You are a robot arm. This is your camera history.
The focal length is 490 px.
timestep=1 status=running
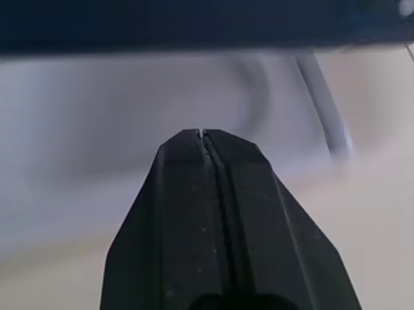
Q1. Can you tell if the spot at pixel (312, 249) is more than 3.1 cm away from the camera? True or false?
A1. True

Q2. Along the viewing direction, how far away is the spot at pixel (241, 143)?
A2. 8.3 cm

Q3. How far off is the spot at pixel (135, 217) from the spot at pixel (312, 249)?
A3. 2.5 cm

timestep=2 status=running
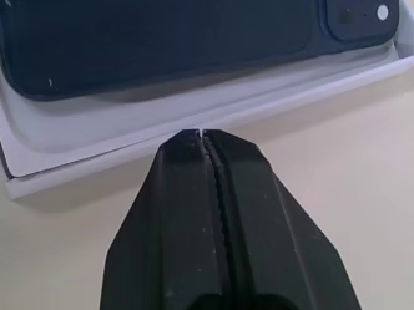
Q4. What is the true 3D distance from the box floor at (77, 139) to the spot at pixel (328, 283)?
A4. 10.5 cm

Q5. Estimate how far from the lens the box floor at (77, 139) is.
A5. 15.2 cm

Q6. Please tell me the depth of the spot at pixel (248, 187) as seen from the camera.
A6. 7.3 cm

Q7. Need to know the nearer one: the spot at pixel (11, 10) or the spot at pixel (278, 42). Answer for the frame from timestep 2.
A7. The spot at pixel (11, 10)

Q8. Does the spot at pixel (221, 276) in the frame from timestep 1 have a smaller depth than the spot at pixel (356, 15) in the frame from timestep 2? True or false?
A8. True

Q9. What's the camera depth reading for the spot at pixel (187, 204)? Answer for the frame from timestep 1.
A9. 6.8 cm

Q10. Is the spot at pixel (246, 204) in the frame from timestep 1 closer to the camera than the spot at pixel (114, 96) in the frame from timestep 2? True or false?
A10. True

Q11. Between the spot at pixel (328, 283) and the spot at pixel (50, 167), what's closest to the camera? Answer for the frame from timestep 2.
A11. The spot at pixel (328, 283)

